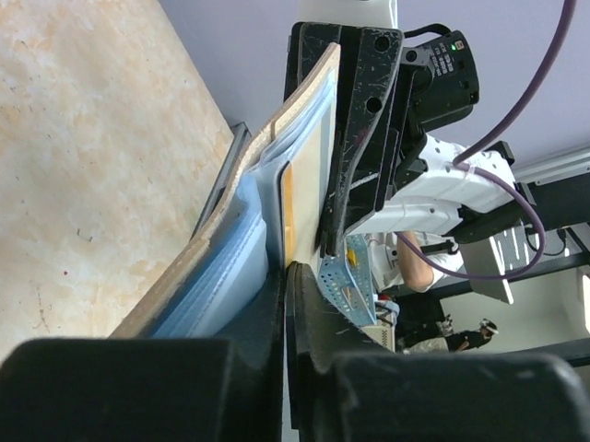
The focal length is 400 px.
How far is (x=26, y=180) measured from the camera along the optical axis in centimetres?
29.2

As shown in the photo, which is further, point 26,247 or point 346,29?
point 26,247

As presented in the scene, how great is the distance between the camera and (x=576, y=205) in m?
0.865

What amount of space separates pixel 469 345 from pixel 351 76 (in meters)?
4.205

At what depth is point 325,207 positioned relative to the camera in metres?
0.175

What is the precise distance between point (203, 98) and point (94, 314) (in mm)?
415

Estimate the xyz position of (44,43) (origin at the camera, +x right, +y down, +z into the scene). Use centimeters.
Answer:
(-22.3, -15.8, 34.9)

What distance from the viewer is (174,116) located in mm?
529

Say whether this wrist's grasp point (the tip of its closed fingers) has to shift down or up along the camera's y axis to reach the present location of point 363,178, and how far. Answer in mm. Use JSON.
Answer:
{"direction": "up", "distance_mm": 44}

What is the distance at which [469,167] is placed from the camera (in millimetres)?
432

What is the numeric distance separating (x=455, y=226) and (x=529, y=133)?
346mm

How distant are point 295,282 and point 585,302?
198.07 inches

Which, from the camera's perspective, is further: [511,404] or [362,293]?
[362,293]

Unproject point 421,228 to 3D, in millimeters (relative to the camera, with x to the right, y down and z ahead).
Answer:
(166, 10, 521)

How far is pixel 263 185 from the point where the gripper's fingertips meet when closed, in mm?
47

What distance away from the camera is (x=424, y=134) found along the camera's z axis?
0.330m

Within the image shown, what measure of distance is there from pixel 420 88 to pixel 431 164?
132mm

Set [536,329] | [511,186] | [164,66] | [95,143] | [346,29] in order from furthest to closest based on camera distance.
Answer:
1. [536,329]
2. [164,66]
3. [511,186]
4. [95,143]
5. [346,29]

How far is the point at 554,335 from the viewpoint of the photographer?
4.051 metres

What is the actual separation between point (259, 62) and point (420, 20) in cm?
26.9

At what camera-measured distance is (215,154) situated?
24.18 inches

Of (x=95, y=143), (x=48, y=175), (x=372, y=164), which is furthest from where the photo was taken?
(x=95, y=143)

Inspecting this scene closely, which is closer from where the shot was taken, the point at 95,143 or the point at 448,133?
the point at 95,143

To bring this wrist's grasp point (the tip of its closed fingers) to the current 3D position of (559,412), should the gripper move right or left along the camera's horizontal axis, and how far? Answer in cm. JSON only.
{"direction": "right", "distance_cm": 2.2}

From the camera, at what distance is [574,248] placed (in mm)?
4208

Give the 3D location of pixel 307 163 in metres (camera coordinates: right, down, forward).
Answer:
(0.004, -0.020, 0.136)

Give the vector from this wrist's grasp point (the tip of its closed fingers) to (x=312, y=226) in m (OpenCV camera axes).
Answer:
(0.008, -0.017, 0.012)
